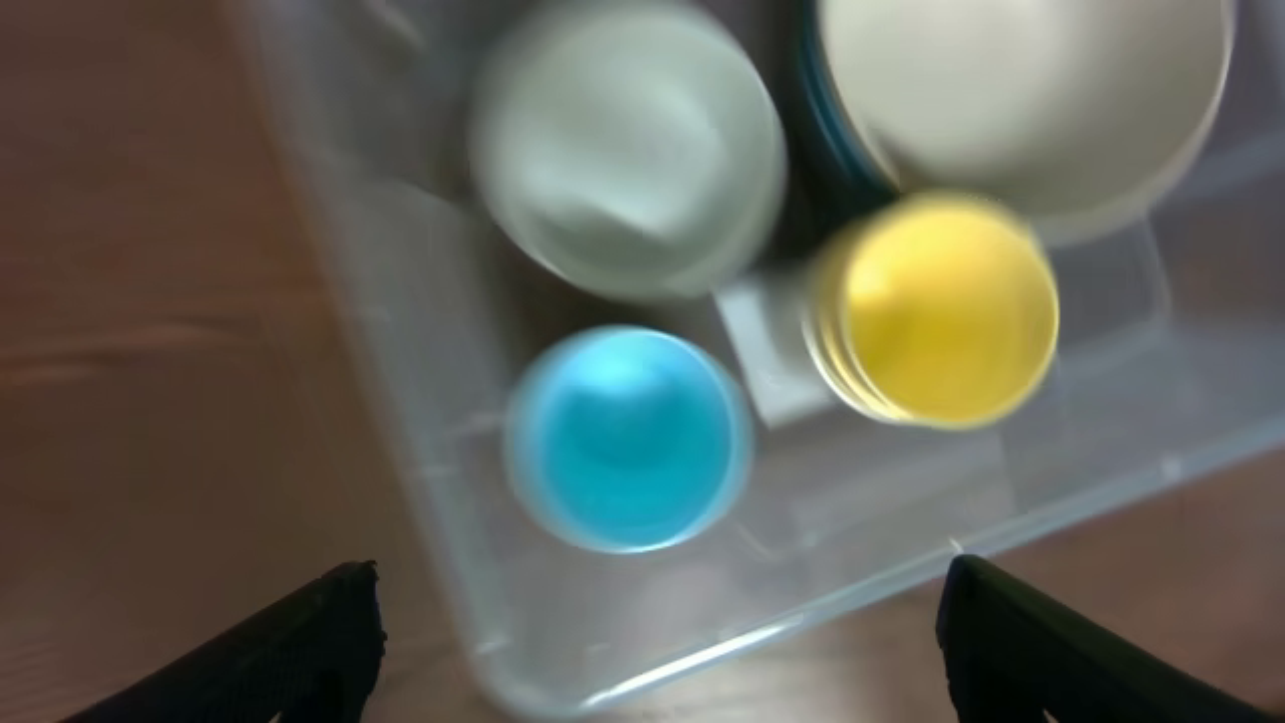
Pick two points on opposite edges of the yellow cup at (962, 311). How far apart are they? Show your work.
Physical size ≈ 8.3 cm
Opposite edges: (810, 311), (1057, 311)
Apparent size = 1057 - 810 = 247 px
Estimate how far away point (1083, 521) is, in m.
0.358
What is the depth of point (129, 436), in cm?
31.9
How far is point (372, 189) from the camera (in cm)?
32.9
